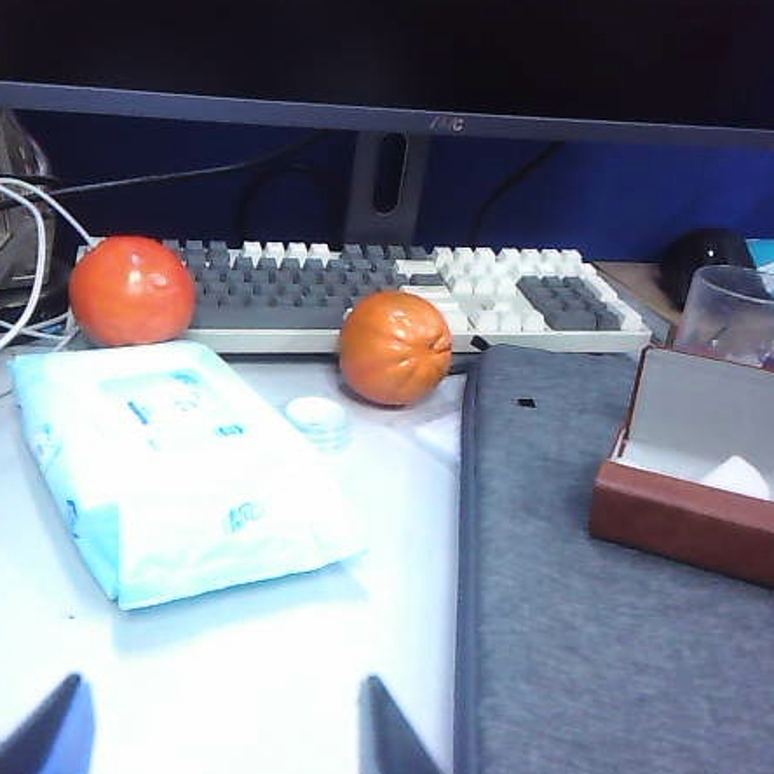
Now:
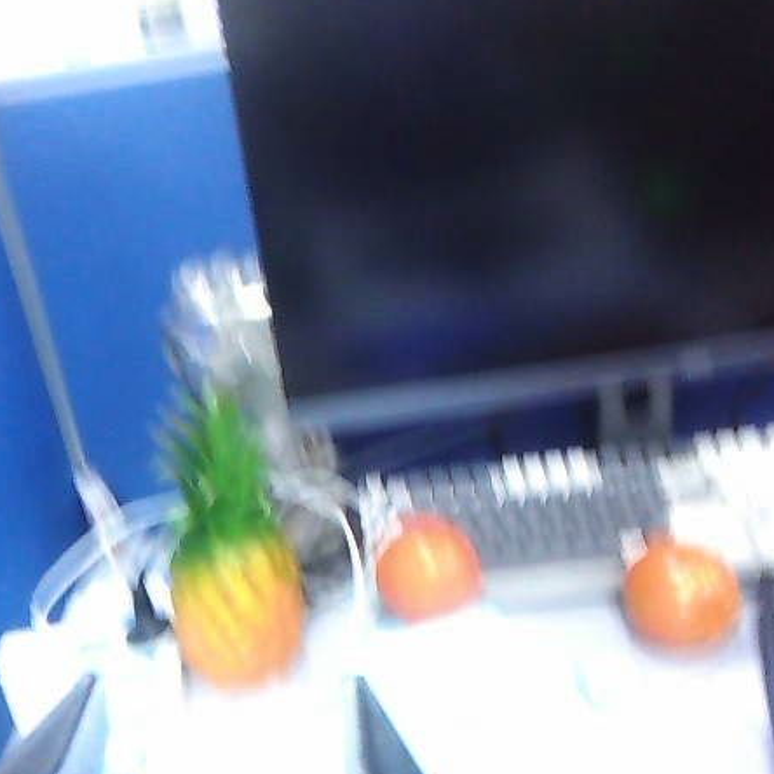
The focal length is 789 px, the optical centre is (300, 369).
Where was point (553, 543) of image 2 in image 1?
[279, 302]
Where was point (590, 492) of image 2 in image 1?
[325, 264]
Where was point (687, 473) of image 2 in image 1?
[422, 266]
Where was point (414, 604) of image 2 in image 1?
[108, 314]
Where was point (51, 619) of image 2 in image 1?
out of view
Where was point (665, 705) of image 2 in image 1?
[362, 439]
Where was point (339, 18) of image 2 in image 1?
out of view
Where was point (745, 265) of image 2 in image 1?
[508, 13]
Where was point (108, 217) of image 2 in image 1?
out of view
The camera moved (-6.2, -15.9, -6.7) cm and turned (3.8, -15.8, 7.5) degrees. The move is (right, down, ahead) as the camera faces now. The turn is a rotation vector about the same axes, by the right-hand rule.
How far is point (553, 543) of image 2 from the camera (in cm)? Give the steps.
Match in image 1: (279, 302)
Lens distortion: small
Without the rotation = (279, 302) rotated by (-3.8, 15.8, -7.5) degrees = (494, 342)
Parallax in y = 342 - 543 = -201 px
Pixels from centre = 342 - 369 = -27 px
Depth = (focal length × move down - pixels from centre × move ahead) / parallax = (789 × (-15.9) - (-27) × (-6.7)) / (-201) = (-12545.1 - 180.9) / (-201) = -12726 / (-201) = 63.3 cm
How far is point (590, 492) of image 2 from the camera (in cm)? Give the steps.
Match in image 1: (325, 264)
Lens distortion: small
Without the rotation = (325, 264) rotated by (-3.8, 15.8, -7.5) degrees = (538, 296)
Parallax in y = 296 - 492 = -196 px
Pixels from centre = 296 - 369 = -73 px
Depth = (focal length × move down - pixels from centre × move ahead) / parallax = (789 × (-15.9) - (-73) × (-6.7)) / (-196) = (-12545.1 - 489.1) / (-196) = -13034.2 / (-196) = 66.5 cm
